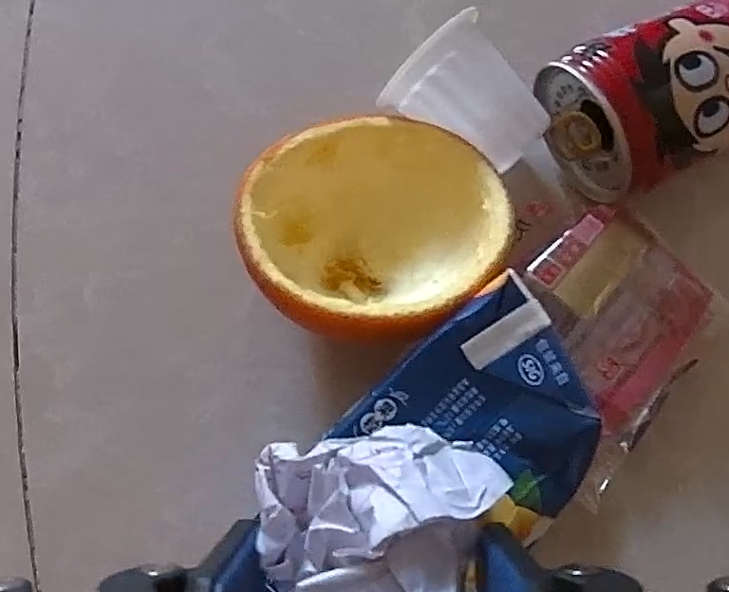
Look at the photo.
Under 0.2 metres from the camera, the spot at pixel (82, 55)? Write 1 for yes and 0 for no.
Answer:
0
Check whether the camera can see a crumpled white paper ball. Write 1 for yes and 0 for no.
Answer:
1
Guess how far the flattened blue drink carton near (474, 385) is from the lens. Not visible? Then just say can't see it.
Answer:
Close to 0.161 metres.
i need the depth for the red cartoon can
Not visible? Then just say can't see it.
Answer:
It's 0.189 metres away.
